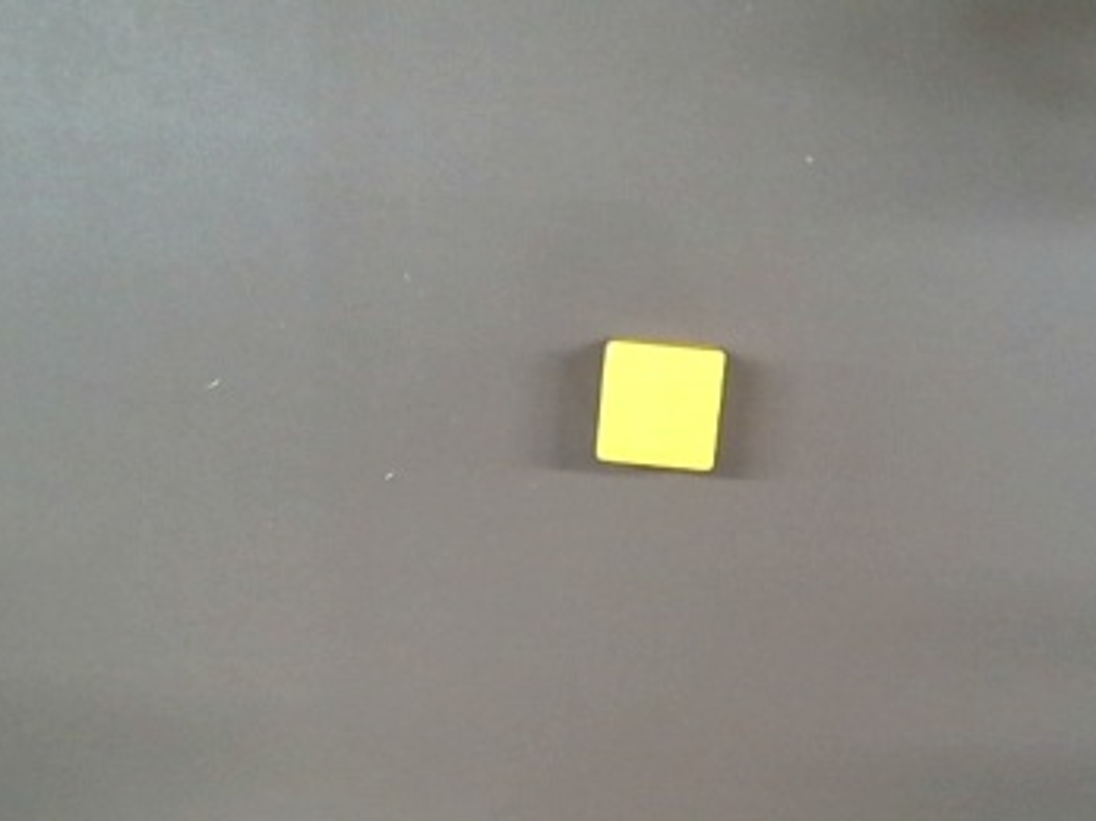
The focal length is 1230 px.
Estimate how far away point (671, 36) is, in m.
0.518
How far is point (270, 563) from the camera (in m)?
0.581
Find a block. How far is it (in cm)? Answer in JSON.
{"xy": [661, 389], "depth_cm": 51.2}
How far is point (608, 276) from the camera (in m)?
0.543
